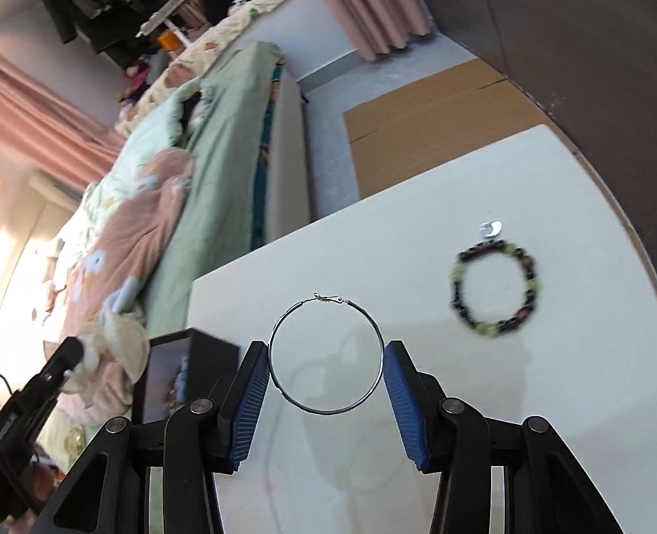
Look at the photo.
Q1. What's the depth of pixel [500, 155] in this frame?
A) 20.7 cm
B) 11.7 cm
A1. A) 20.7 cm

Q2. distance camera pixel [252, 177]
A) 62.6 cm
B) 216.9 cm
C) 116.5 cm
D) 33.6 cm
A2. A) 62.6 cm

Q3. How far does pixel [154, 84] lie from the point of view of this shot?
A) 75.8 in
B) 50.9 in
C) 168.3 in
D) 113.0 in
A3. B) 50.9 in

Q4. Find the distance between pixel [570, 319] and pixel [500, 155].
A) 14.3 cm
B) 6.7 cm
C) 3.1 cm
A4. A) 14.3 cm

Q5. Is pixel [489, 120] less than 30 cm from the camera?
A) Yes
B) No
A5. B) No

